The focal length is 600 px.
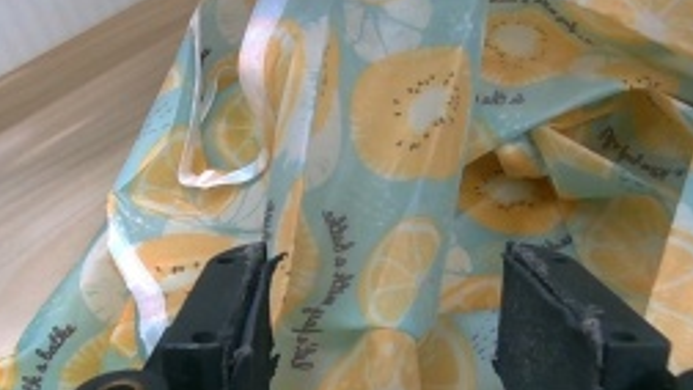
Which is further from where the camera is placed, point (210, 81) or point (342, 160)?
point (210, 81)

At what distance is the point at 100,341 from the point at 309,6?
12.3cm

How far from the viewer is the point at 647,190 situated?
19.9cm

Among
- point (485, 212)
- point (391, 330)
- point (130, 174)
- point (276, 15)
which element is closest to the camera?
point (391, 330)

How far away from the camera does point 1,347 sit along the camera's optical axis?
0.20 meters

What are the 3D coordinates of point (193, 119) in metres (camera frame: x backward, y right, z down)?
(-0.210, -0.053, -0.026)

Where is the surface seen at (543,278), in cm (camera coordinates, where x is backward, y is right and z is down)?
(-9.1, 3.0, 1.3)

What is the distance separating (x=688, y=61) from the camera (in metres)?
0.19

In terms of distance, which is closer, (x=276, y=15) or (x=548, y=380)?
(x=548, y=380)

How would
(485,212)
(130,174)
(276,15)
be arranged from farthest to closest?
1. (485,212)
2. (130,174)
3. (276,15)

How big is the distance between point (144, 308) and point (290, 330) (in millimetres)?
41

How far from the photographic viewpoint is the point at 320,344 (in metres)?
0.15

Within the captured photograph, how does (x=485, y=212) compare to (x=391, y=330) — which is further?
(x=485, y=212)

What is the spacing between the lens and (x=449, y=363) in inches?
6.88

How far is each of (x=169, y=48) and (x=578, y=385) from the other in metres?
0.29

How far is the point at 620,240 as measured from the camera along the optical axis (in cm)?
22.1

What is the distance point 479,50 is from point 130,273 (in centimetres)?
12.1

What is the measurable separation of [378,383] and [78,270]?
12.2cm

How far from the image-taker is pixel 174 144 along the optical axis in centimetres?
20.4

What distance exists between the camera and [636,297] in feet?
0.68

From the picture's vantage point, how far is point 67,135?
0.897ft

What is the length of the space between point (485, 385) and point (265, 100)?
10.3 cm

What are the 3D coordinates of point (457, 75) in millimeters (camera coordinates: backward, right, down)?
(-169, 31, -33)
